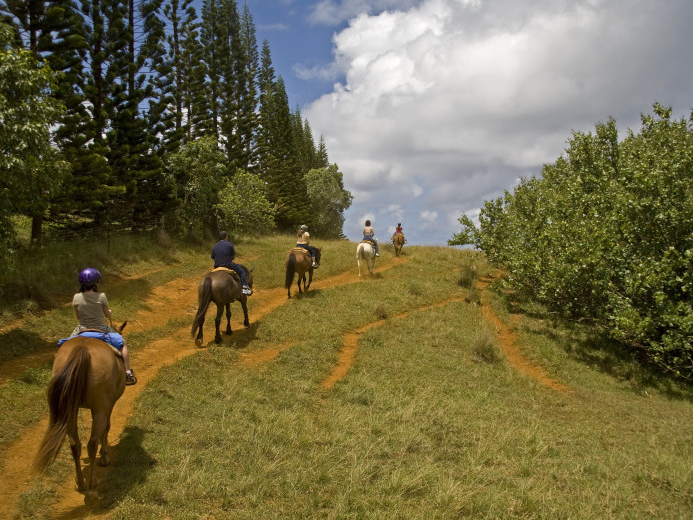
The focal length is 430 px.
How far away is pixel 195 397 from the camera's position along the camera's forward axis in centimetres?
838

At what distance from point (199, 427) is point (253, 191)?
84.8 feet

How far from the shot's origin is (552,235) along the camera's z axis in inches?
657

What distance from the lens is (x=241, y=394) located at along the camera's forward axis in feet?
28.4

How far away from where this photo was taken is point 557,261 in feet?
52.3

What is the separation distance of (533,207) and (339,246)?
14476 mm

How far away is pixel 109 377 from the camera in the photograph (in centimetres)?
570

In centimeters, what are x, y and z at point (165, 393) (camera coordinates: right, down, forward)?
(-349, 257, 836)

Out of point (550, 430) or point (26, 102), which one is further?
point (26, 102)

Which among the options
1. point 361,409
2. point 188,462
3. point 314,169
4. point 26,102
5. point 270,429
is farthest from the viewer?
point 314,169

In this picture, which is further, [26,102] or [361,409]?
[26,102]

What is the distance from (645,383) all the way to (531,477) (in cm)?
958

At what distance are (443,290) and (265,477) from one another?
623 inches

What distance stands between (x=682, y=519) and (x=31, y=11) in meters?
23.1

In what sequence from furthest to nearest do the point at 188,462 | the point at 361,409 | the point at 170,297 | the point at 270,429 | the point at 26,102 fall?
1. the point at 170,297
2. the point at 26,102
3. the point at 361,409
4. the point at 270,429
5. the point at 188,462

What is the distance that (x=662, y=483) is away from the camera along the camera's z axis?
697 centimetres

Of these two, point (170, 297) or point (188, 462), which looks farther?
point (170, 297)

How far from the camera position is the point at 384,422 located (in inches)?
318

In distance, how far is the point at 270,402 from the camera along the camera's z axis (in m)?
8.61

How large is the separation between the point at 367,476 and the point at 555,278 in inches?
489

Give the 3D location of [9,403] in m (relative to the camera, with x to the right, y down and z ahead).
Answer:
(-5.80, 2.47, 7.49)

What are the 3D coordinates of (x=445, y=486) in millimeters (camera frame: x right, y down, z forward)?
(1332, 3046, 5791)

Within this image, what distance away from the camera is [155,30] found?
24864 mm
